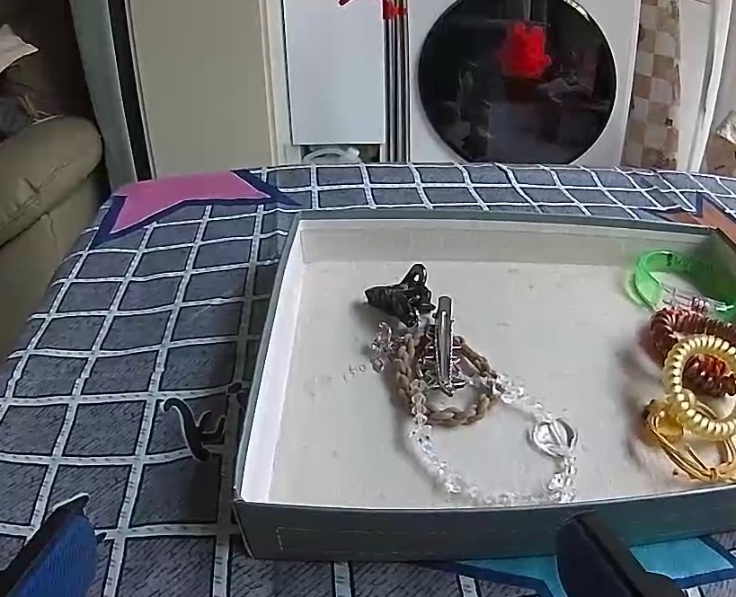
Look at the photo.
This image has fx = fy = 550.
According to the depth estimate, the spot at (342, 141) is 137.5 centimetres from the camera.
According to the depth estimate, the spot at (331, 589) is 17.0 centimetres from the camera.
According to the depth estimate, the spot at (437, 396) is 24.6 centimetres from the camera.
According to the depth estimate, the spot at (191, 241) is 38.8 centimetres from the camera.
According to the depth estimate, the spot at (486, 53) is 120.0 centimetres from the camera.
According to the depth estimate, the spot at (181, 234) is 39.8 centimetres from the camera.
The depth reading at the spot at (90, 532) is 9.6 centimetres.
